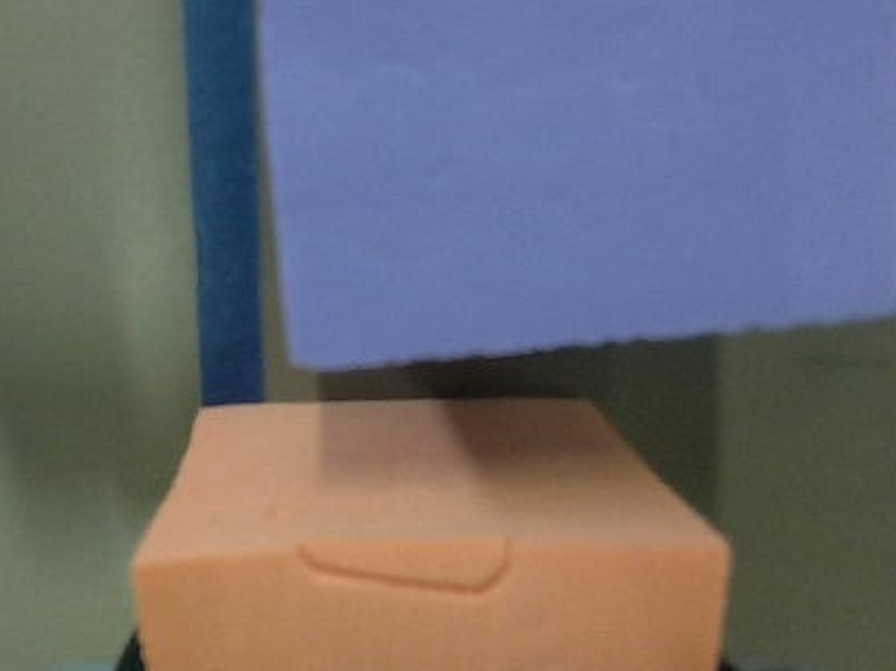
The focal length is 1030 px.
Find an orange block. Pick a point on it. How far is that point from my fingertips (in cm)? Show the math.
Where the fingertips would meet: at (404, 600), depth: about 15.9 cm
Orange block: at (432, 619), depth: about 10.4 cm
Ahead = object depth - fingertip depth = 10.4 - 15.9 = -5.5 cm
Right of the fingertips: about -0.1 cm
Down from the fingertips: about -1.2 cm
Straight-line distance = sqrt(ahead^2 + right^2 + down^2) = sqrt((-5.5)^2 + (-0.1)^2 + (-1.2)^2) = 5.6 cm
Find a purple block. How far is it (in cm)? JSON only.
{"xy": [588, 67], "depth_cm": 9.2}
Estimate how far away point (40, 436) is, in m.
0.166
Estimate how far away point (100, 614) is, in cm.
17.3
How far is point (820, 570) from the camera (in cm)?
16.8
